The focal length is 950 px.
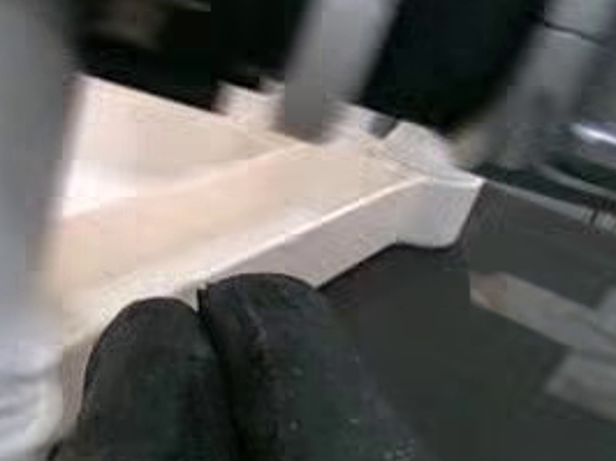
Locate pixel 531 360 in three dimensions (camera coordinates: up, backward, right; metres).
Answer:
(-0.055, -0.418, 0.092)

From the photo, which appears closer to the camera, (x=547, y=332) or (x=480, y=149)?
(x=480, y=149)

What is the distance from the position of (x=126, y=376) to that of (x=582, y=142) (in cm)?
9.2

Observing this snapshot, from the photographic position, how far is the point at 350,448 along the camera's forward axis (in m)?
0.07

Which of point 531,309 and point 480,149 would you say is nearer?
point 480,149

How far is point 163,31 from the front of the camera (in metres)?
0.15

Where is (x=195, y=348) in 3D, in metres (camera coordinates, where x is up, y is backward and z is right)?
(-0.010, -0.081, -0.010)

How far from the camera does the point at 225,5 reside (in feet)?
0.46

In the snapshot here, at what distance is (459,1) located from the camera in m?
0.14

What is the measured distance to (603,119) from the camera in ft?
0.47

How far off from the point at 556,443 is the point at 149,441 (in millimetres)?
315

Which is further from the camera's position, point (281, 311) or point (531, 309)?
point (531, 309)

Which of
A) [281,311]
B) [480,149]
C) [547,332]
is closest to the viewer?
[281,311]

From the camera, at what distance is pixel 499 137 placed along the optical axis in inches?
5.93

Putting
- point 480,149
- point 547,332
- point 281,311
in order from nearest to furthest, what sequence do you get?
point 281,311, point 480,149, point 547,332

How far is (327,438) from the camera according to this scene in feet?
0.22

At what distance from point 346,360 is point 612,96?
0.265ft

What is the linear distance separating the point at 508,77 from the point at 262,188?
257mm

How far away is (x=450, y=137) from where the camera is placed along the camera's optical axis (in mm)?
156

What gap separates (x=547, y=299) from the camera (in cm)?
48.5

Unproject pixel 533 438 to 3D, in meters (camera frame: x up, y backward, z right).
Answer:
(-0.075, -0.357, 0.079)

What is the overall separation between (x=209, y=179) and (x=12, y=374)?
17.3 centimetres
